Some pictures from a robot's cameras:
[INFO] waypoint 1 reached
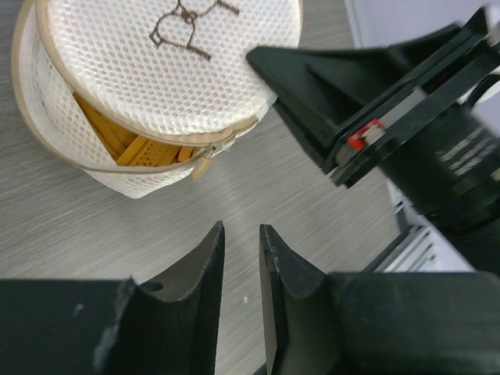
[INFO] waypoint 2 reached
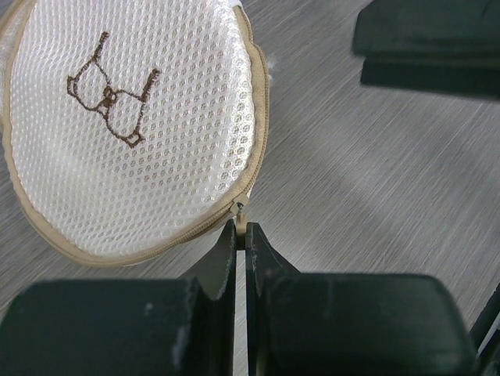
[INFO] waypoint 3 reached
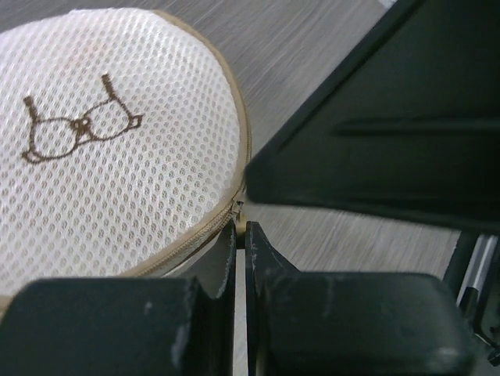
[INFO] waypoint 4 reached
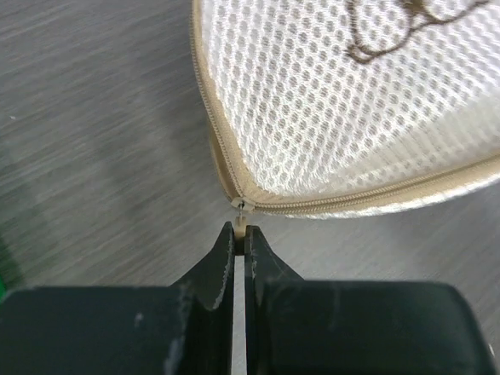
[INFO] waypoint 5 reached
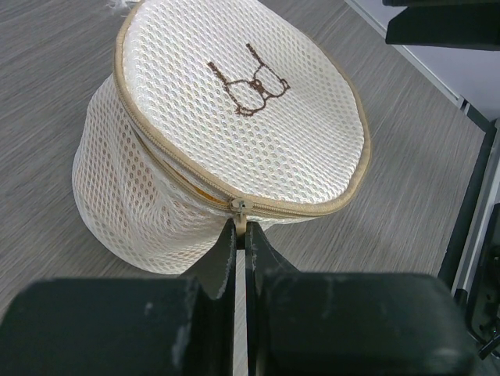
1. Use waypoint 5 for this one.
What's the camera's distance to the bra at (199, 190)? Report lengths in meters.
I'd estimate 0.138 meters.
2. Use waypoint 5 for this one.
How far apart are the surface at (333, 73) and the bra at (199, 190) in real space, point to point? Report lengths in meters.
Best guess: 0.136 meters.
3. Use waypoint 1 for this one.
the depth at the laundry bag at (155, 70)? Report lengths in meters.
Close to 0.174 meters.
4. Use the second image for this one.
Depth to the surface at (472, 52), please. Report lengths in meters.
About 0.079 meters from the camera.
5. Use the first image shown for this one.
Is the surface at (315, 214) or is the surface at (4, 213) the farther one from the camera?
The surface at (315, 214) sits farther back.
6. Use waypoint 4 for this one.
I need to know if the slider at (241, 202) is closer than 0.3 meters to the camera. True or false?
True
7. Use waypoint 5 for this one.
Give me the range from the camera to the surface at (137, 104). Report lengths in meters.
About 0.135 meters.
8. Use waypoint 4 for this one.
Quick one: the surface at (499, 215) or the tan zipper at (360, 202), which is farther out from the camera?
The surface at (499, 215) is farther.
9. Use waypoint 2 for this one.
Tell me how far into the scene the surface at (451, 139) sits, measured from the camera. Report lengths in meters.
Roughly 0.355 meters from the viewpoint.
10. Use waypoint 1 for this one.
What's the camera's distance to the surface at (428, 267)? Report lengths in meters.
The depth is 0.663 meters.
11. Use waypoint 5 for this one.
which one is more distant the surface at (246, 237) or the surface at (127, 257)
The surface at (127, 257), I'd say.
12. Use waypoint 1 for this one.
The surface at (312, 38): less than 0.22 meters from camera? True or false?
False
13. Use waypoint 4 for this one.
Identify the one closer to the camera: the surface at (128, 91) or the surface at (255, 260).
The surface at (255, 260) is closer to the camera.
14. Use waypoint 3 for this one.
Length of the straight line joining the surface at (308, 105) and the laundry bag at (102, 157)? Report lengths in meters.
Roughly 0.098 meters in a straight line.
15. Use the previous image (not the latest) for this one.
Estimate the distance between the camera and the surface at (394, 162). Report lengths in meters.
0.122 meters or so.
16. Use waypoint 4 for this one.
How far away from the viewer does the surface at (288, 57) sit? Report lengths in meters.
Close to 0.124 meters.
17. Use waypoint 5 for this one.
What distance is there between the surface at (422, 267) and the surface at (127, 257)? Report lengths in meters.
Estimated: 0.317 meters.
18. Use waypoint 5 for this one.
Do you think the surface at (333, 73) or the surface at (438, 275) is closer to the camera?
It's the surface at (333, 73).
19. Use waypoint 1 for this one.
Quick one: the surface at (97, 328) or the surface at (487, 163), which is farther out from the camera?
The surface at (487, 163) lies farther out.
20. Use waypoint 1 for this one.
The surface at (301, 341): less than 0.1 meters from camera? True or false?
True
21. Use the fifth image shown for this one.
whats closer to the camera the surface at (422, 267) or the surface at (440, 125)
Should be the surface at (422, 267).
